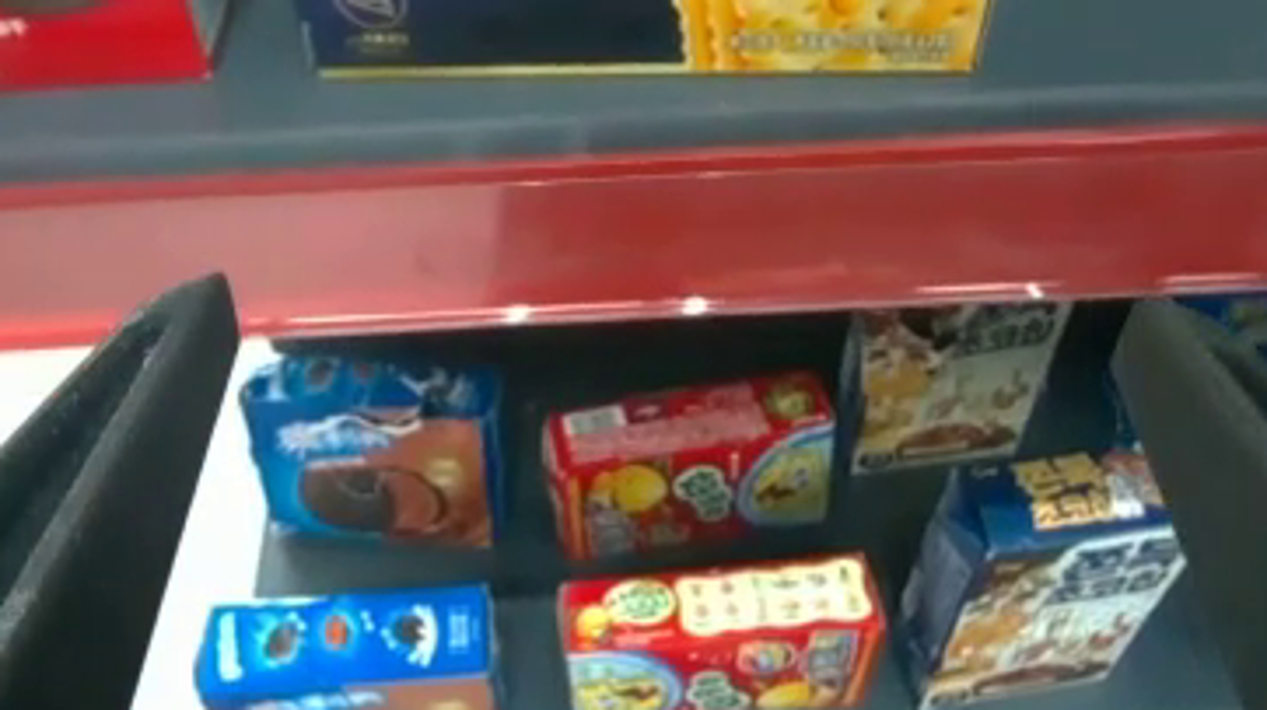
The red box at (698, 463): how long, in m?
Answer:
0.150 m
